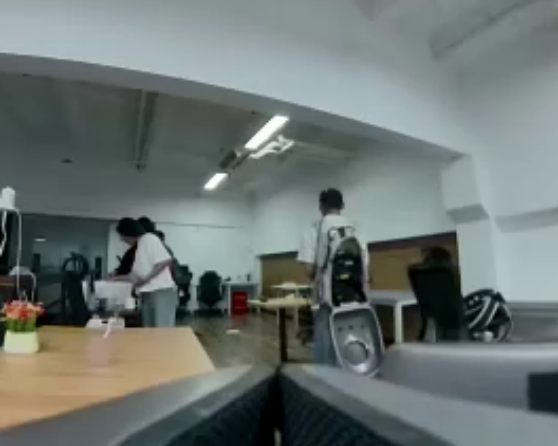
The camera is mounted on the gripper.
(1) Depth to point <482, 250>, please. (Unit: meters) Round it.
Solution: 2.9 m
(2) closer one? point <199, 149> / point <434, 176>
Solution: Point <434, 176>
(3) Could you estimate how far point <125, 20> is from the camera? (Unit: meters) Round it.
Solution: 1.6 m
